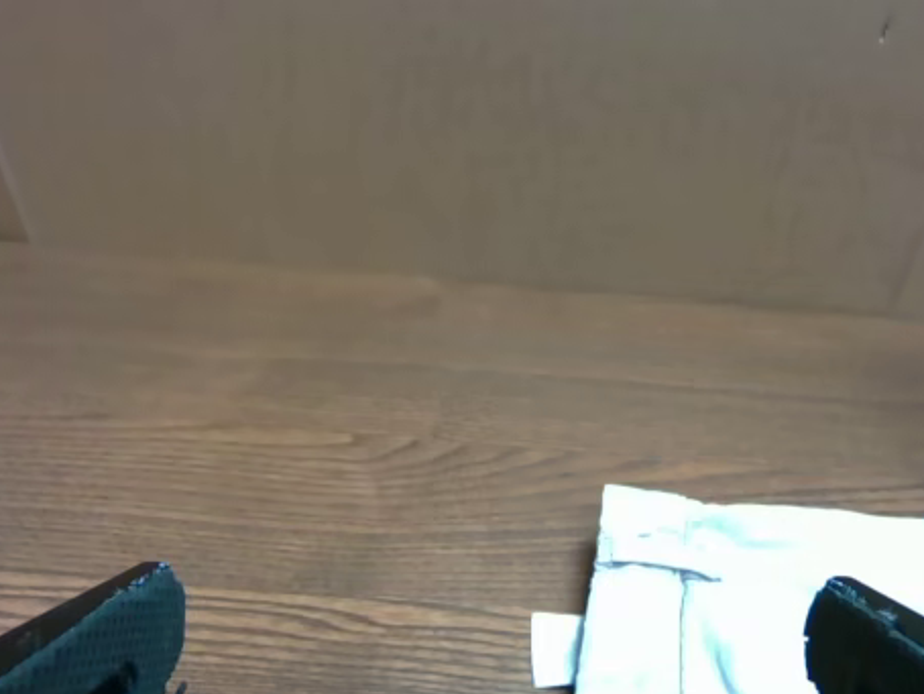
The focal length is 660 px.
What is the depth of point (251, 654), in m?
0.271
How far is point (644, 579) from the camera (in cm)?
29.7
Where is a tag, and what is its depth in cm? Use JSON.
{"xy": [554, 650], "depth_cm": 28.3}
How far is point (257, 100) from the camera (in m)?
0.536
